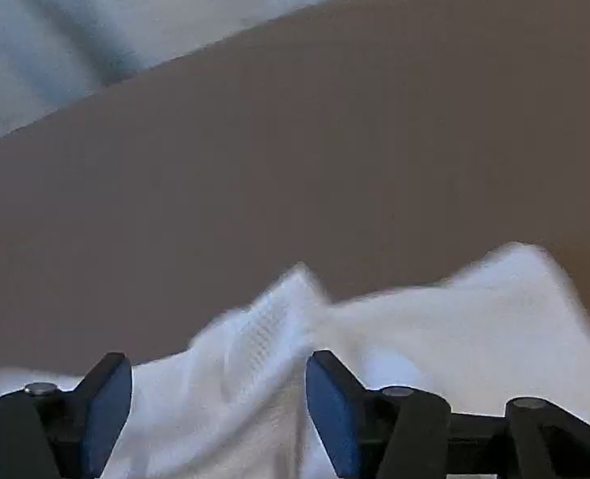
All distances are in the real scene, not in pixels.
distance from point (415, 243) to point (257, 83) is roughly 0.250 m
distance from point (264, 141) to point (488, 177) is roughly 0.180 m
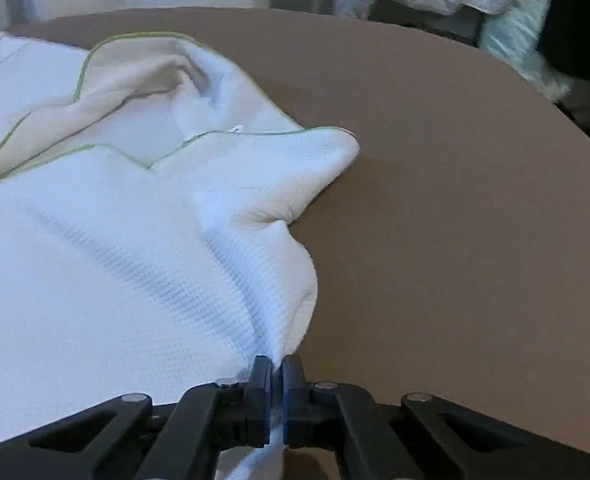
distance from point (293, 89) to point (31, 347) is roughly 0.299 m
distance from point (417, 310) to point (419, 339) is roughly 0.016 m
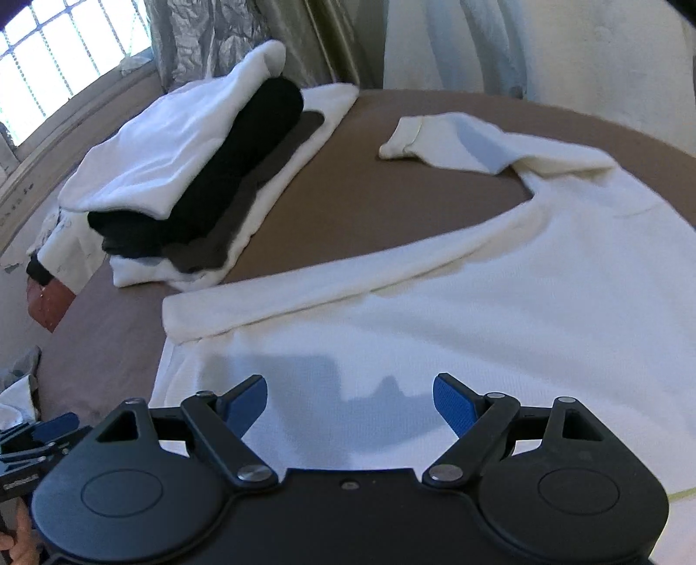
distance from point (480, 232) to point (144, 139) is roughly 0.398 m
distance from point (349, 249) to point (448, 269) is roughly 0.098 m
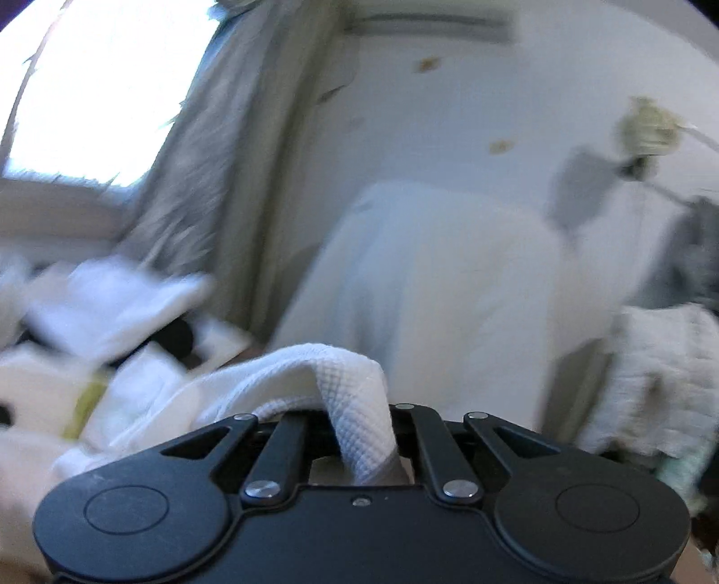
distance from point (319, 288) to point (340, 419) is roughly 0.992 m
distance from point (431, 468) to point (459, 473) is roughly 0.006 m
